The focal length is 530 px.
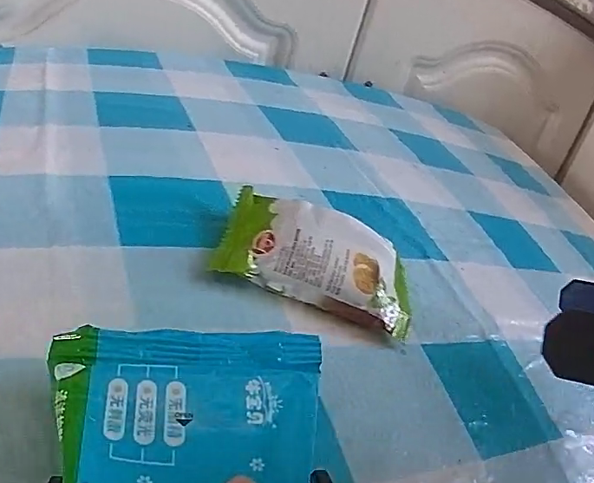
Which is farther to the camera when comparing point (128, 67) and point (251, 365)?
point (128, 67)

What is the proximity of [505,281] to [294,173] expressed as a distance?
5.23 inches

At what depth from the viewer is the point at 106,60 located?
373 mm

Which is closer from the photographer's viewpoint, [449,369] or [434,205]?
[449,369]

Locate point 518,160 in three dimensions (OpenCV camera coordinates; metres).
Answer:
(0.226, -0.089, 0.508)

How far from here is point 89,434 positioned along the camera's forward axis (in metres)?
0.106

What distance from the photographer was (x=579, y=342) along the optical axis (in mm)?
126

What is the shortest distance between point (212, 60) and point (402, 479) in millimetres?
377

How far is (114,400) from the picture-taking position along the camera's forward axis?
115 mm

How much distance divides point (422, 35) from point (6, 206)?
1.476 ft

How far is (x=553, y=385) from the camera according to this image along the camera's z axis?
0.228 m

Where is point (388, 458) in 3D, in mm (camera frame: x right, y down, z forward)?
(32, 68, 160)

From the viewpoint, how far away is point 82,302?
17.0 centimetres

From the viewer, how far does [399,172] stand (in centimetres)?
35.4

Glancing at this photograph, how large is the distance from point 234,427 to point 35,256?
0.111m

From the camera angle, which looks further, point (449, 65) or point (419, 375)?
point (449, 65)

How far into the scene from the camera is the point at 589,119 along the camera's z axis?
0.688 meters
